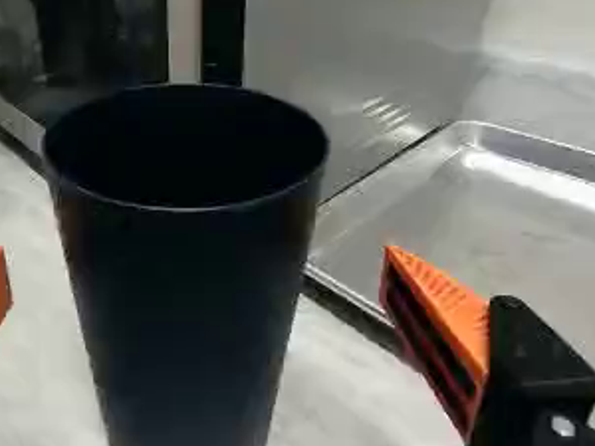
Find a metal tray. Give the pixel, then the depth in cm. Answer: x=570, y=234, 41.7 centimeters
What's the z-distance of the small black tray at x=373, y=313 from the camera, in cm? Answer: no small black tray in view
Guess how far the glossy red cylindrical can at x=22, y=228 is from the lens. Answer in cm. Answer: no glossy red cylindrical can in view
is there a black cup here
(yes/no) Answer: yes
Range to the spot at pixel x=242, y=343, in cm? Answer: 14.5
